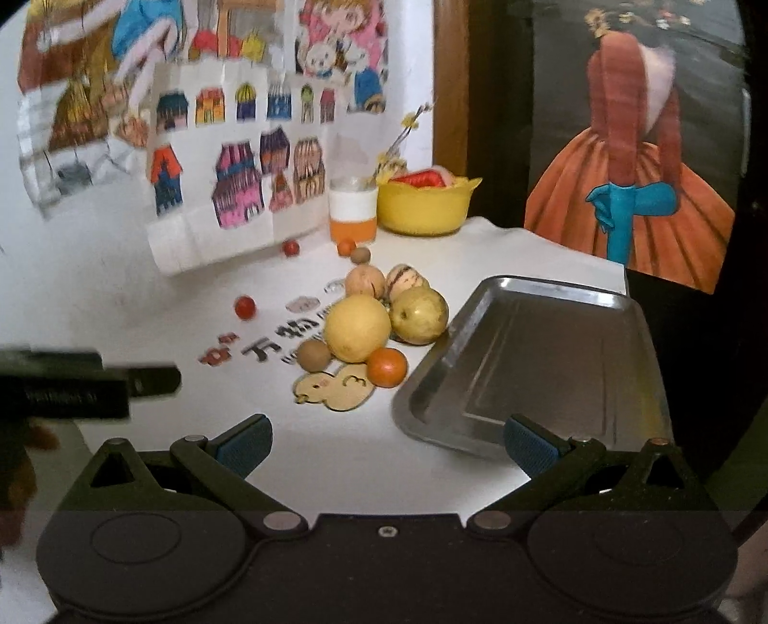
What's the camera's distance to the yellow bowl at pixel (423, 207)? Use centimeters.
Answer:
57.7 cm
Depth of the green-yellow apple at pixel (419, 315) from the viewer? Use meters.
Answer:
0.303 m
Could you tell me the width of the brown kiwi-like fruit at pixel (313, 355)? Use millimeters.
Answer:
29 mm
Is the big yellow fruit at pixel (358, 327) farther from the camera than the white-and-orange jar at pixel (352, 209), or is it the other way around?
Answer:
the white-and-orange jar
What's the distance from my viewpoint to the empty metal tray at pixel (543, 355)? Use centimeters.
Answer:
31.3 cm
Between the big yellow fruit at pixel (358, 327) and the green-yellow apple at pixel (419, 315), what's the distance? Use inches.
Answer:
2.1 in
